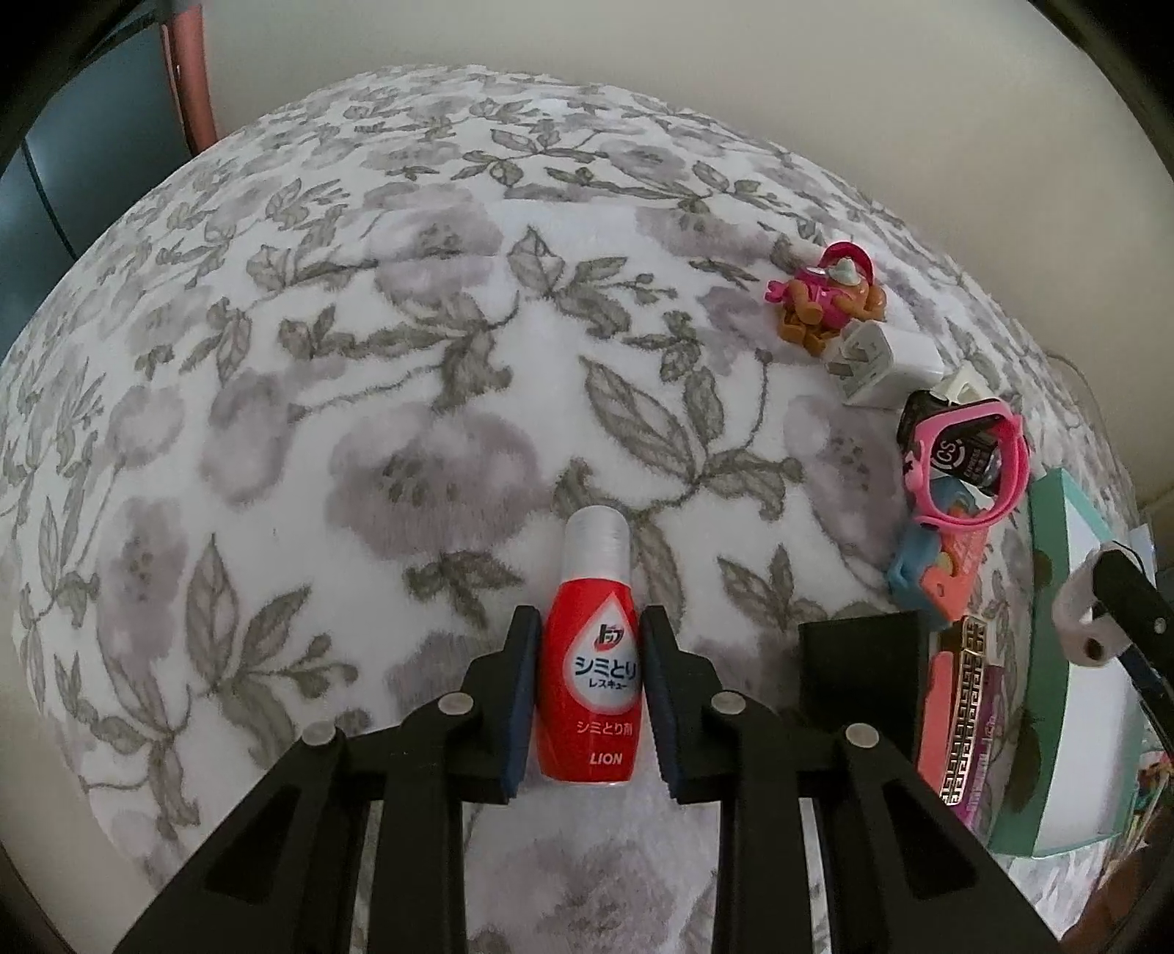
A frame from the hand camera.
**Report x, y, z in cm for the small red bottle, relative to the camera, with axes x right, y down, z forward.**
(0.2, 3.9, 9.8)

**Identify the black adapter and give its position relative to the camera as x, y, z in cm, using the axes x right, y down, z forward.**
(8.1, 4.8, 10.7)

